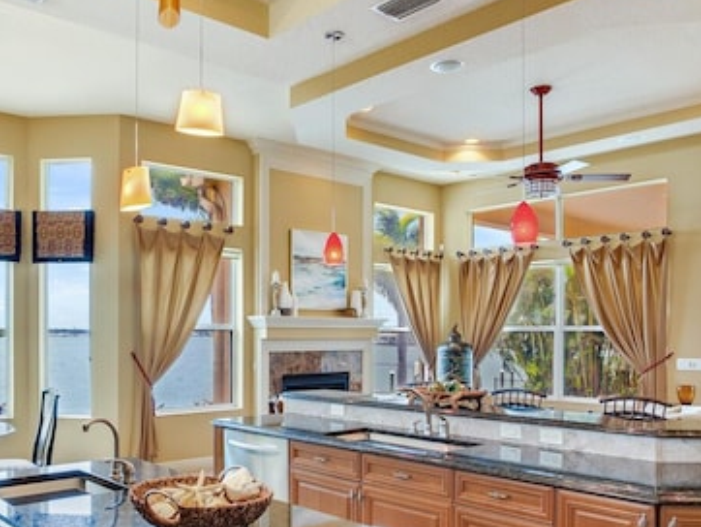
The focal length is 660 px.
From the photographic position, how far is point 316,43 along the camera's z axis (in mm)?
4429

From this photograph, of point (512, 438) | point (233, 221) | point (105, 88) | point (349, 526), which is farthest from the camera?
point (233, 221)

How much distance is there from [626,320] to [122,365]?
17.0 ft

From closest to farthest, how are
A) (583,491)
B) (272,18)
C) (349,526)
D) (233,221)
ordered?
(349,526)
(583,491)
(272,18)
(233,221)

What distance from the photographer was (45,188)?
6124 millimetres

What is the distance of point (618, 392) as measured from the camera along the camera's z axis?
7664 millimetres

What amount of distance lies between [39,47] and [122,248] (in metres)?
2.03

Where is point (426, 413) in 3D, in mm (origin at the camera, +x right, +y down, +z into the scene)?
(434, 883, 3916)

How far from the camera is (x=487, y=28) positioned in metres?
4.36

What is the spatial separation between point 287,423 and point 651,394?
454cm

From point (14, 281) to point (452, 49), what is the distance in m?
4.34

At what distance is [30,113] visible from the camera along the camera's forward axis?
6.04 metres

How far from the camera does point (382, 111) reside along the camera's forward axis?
6.64 metres

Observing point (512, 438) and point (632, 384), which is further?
point (632, 384)

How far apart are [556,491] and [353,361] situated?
5.20m

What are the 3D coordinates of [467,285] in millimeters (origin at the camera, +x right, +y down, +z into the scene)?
(1477, 317, 8978)

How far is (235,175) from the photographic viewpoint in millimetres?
7065

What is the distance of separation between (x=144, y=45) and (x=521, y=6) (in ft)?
7.96

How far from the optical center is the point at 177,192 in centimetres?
668

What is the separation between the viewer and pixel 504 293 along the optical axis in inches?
338

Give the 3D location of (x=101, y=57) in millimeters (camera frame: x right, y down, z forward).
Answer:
(-1841, -1519, 4805)

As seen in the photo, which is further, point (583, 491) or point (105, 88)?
point (105, 88)

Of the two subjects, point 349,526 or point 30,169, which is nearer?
point 349,526
